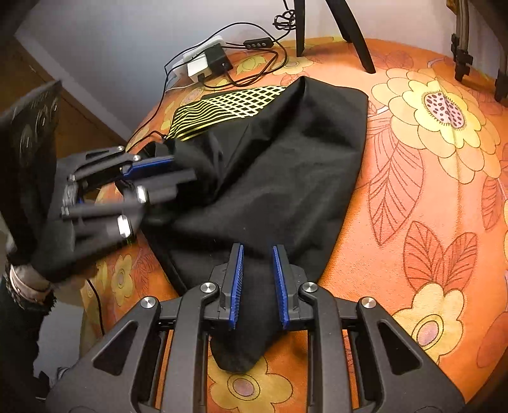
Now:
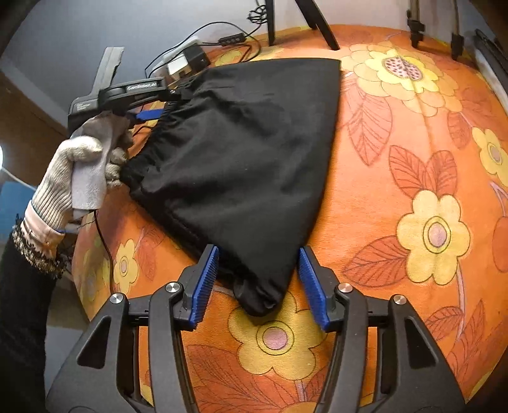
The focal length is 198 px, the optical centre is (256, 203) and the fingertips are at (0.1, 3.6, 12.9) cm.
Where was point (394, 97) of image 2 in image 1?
[430, 151]
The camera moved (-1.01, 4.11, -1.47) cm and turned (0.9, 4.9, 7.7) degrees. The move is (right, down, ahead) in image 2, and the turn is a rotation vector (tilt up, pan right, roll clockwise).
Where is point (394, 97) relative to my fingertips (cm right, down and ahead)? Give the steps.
Match in image 1: (430, 151)
Lens distortion: too large to triangulate
Estimated depth ≈ 12.3 cm
Right of the camera ≈ 12.1 cm
Down from the camera ≈ -9.3 cm
From the fingertips = (right, down, depth) - fingertips = (12.1, -9.3, 12.3) - (0.1, 3.6, 12.9) = (12.0, -12.9, -0.6) cm
Between the fingers? no
